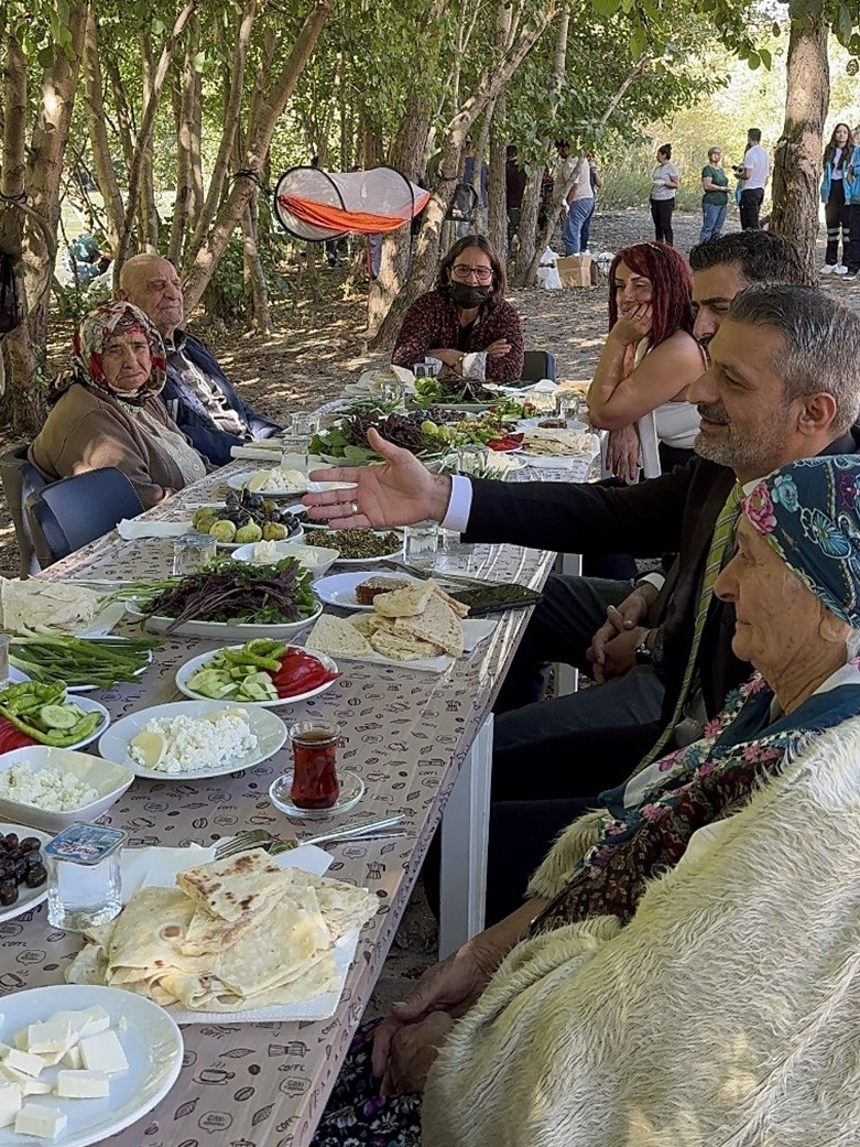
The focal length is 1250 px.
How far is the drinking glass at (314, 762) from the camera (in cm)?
193.4
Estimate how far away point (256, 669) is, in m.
2.381
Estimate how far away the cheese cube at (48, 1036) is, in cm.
130.6
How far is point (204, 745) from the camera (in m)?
2.131
